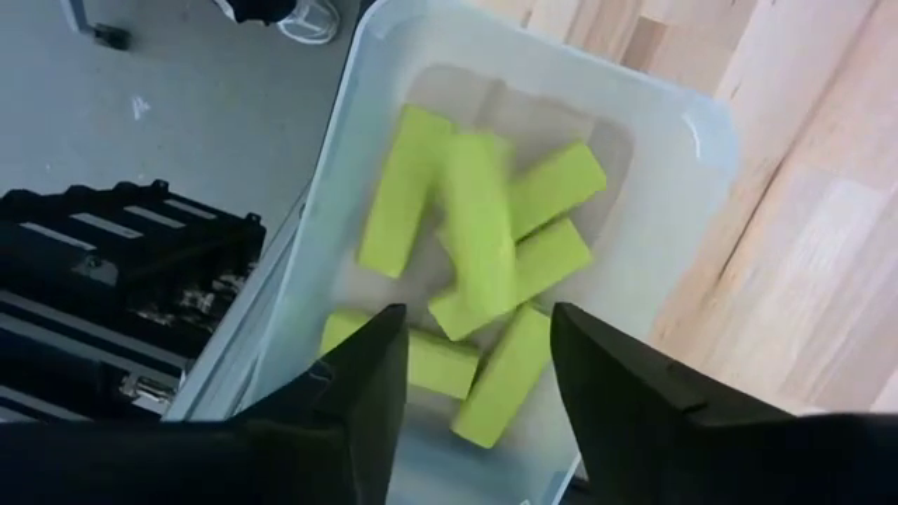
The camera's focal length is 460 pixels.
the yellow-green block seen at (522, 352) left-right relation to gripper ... Right
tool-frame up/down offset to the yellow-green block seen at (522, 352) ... 6.5 centimeters down
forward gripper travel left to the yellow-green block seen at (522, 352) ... 8.7 centimeters
